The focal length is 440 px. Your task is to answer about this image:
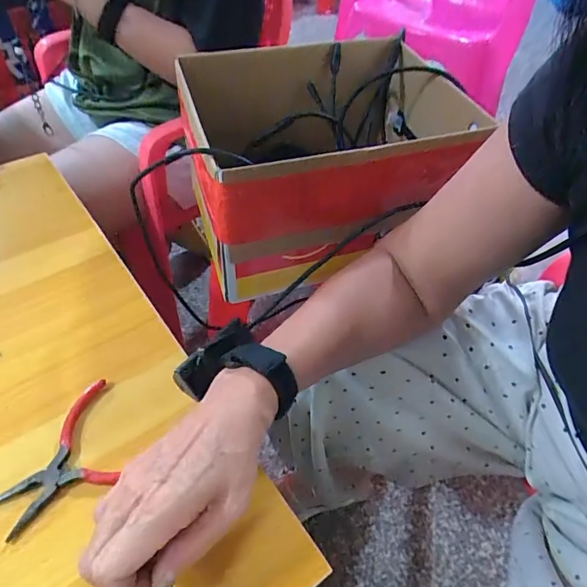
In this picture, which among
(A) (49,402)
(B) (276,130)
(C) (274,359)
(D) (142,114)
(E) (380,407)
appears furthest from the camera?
(D) (142,114)

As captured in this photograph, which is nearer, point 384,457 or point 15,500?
point 15,500

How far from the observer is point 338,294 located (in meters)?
0.366

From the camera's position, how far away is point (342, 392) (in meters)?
0.463

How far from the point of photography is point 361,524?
78.5 cm

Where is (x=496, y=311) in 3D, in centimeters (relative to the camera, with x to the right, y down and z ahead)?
(22.0, 1.9, 47.7)

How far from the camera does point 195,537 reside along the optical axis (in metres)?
0.254

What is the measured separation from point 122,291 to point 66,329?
0.062m

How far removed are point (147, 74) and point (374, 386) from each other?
1.943 ft

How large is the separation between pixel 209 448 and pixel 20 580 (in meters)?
0.162

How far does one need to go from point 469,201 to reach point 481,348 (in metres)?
0.176

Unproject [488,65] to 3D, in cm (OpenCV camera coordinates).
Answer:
(53.2, -62.2, 120.4)

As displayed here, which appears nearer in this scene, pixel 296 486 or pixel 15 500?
pixel 15 500

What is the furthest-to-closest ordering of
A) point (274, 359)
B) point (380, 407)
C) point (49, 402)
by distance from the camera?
point (380, 407) → point (49, 402) → point (274, 359)

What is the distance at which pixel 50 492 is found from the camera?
12.50 inches

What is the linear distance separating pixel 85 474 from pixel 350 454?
1.080ft

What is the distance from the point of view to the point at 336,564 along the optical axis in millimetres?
737

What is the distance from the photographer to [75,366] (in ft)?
1.281

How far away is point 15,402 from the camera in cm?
36.6

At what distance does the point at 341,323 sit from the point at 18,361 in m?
0.286

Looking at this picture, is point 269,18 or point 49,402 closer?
point 49,402

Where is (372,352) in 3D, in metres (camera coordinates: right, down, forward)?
(0.069, 0.052, 0.387)

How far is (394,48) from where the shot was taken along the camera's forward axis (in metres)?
0.567
